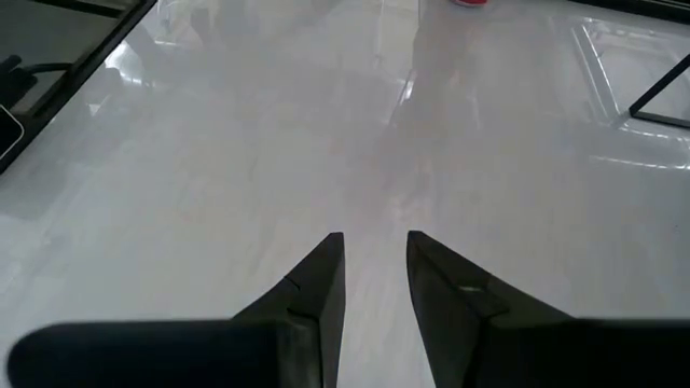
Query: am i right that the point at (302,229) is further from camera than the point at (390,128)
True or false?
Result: False.
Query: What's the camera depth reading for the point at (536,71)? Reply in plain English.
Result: It's about 385 mm away.
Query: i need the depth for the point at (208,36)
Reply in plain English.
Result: Close to 350 mm.
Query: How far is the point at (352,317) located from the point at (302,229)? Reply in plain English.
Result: Roughly 69 mm in a straight line.
